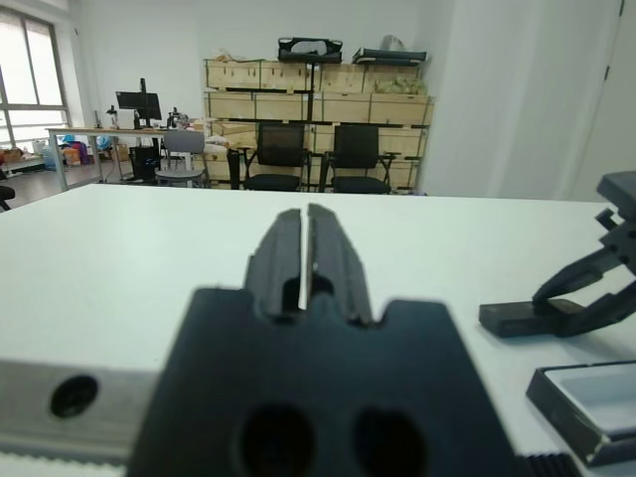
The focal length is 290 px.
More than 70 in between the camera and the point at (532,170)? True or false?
true
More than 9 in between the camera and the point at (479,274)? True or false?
true
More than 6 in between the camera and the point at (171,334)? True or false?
true
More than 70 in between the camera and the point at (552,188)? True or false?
true
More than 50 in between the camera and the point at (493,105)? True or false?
true
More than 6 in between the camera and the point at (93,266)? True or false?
true
